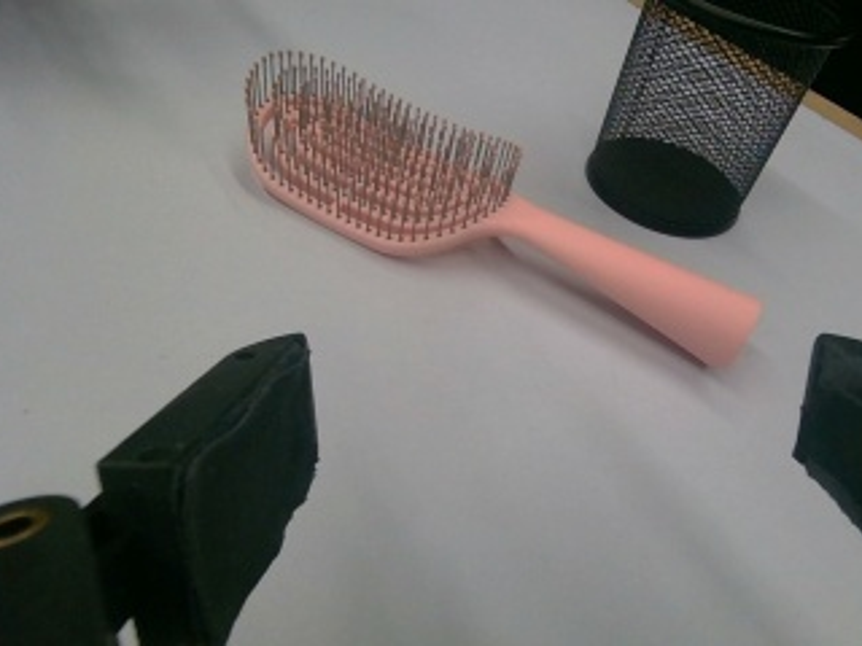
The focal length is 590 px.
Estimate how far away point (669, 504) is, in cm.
18.0
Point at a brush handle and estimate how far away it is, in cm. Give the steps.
Pixel: (704, 316)
Endpoints: (496, 230), (746, 338)
Size in pixels = √((746 - 496)² + (338 - 230)²) = 272 px
Actual size ≈ 10.2 cm
Depth = focal length · actual size / size in pixels = 590 · 10.2 / 272 = 22.1 cm
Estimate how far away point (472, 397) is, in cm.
19.4
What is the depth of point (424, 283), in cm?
22.6
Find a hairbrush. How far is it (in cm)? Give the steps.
Pixel: (400, 178)
Endpoints: (248, 108), (748, 336)
Size in pixels = √((748 - 248)² + (336 - 108)²) = 550 px
Actual size ≈ 22.6 cm
Depth = focal length · actual size / size in pixels = 590 · 22.6 / 550 = 24.2 cm
